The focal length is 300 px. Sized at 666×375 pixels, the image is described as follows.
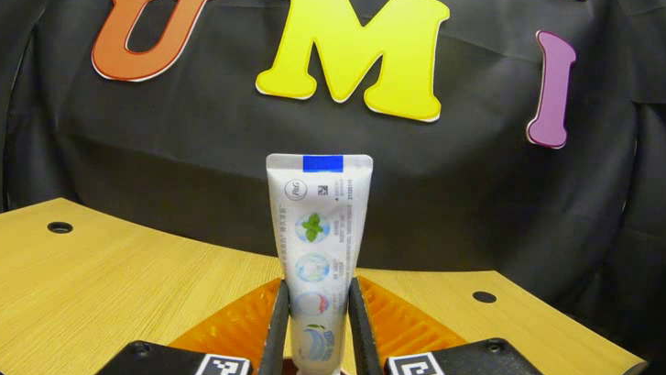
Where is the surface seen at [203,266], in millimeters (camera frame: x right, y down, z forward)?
(-213, 154, 441)

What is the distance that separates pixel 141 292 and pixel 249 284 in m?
0.171

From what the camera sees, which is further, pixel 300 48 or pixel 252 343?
pixel 300 48

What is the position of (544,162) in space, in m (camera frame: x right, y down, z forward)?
(0.499, -0.052, 0.558)

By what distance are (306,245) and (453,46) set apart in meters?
0.584

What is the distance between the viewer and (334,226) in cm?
11.9

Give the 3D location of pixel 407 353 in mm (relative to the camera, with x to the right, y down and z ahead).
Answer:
(24, 62, 79)

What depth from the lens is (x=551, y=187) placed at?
566 millimetres

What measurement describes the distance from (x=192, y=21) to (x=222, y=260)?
0.542 metres

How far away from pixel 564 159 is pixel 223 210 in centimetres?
78.7

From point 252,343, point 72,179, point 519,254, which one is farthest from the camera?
point 519,254

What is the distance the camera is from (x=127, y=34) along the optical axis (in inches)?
17.23

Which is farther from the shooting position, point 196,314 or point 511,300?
point 511,300

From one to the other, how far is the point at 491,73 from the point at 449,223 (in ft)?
1.234

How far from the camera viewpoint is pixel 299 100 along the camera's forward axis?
0.508 m

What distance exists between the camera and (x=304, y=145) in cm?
52.1

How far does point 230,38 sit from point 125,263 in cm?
49.7

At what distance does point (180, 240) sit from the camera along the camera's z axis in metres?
0.510

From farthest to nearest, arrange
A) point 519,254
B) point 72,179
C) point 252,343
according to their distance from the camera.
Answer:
point 519,254 > point 72,179 > point 252,343

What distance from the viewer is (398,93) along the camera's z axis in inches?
20.26

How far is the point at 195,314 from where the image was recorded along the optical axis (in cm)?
30.3

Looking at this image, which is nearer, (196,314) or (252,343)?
(252,343)

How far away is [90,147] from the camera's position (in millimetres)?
459
